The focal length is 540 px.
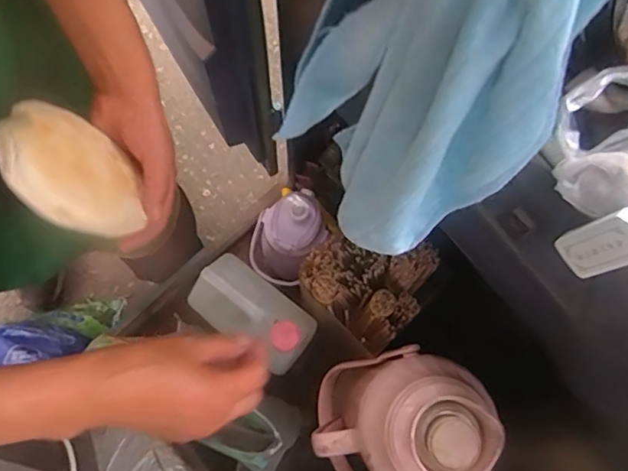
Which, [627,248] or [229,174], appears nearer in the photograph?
[627,248]

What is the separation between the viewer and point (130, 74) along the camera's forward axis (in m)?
0.431

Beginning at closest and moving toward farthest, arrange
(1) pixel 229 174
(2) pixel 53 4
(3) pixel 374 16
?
1. (3) pixel 374 16
2. (2) pixel 53 4
3. (1) pixel 229 174

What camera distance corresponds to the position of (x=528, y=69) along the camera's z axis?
178mm

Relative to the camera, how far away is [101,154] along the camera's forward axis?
417 mm

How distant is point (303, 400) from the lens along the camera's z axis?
0.805m

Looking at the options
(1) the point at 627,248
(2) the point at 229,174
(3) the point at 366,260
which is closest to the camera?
(1) the point at 627,248

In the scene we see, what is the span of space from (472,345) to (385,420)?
0.304m

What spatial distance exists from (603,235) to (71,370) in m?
0.324

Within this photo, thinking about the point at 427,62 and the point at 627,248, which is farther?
the point at 627,248

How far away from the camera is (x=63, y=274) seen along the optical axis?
108.1 cm

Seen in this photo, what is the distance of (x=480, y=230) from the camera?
42.0cm

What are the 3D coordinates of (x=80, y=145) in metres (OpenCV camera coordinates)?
(-0.174, -0.067, 0.401)

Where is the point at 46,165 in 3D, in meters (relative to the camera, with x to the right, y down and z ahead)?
(-0.181, -0.047, 0.364)

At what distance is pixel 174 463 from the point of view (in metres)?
0.502

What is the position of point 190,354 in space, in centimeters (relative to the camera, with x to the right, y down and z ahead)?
(-8.1, 7.8, 35.4)

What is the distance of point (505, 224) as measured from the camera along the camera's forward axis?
38.4cm

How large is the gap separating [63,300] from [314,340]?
559 millimetres

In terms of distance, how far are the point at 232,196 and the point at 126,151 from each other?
69.4 cm

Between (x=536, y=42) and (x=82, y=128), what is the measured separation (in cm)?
35.2

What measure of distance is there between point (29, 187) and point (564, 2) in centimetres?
32.7

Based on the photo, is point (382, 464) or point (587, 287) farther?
point (382, 464)

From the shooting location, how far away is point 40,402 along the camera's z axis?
30.6cm
